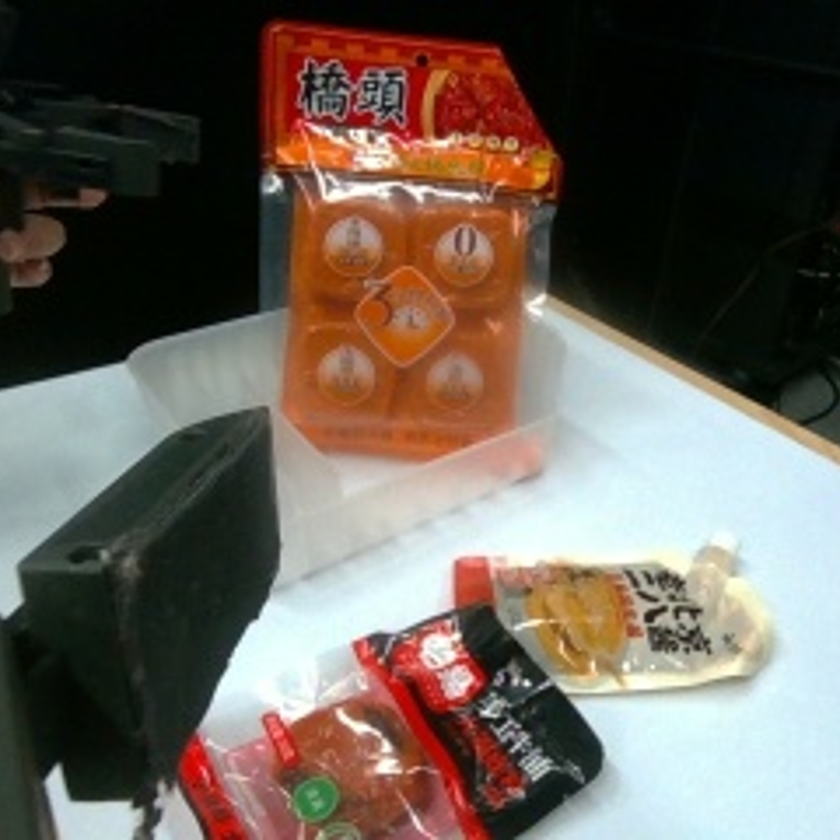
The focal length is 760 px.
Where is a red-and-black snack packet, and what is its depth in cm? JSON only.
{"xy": [519, 750], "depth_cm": 31.7}
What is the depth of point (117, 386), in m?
0.563
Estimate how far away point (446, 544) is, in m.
0.444
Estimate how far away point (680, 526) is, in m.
0.473
